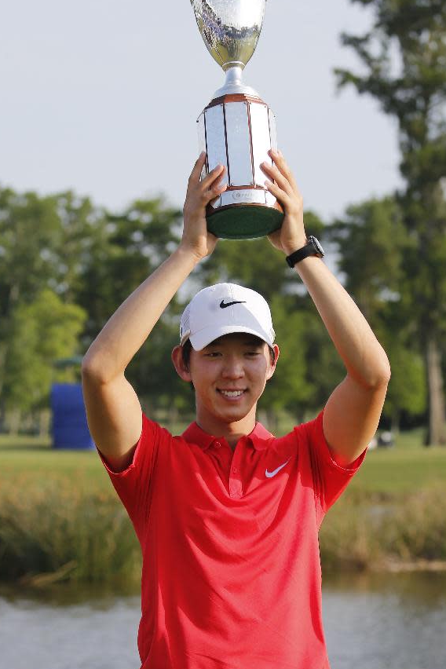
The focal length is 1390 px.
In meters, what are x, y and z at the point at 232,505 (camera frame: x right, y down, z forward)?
(0.02, 0.31, 2.54)

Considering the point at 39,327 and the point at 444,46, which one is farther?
the point at 39,327

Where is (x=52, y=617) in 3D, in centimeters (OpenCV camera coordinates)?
(-205, 340, 1658)

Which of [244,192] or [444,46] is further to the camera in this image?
[444,46]

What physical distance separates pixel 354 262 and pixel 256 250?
5037 mm

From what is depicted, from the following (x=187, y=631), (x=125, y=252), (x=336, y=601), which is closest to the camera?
(x=187, y=631)

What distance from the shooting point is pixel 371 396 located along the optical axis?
2636 millimetres

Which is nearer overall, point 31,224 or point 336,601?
point 336,601

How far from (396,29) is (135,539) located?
32.4 m

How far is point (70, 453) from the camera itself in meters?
38.7

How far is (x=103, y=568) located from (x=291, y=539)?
53.8 feet

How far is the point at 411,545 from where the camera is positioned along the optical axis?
2040 centimetres

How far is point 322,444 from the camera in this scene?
8.84ft

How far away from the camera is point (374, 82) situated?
46687mm

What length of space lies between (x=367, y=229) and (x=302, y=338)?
6.37 m

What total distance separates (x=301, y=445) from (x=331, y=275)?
35 centimetres

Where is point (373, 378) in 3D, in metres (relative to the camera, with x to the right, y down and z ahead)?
(0.28, 0.08, 2.61)

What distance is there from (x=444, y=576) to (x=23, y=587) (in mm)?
5919

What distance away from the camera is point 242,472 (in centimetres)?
262

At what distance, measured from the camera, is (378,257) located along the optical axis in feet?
228

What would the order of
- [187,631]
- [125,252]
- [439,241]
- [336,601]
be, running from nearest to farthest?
[187,631] < [336,601] < [439,241] < [125,252]

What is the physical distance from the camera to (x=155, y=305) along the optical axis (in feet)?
8.39

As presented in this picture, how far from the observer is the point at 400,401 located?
231 feet
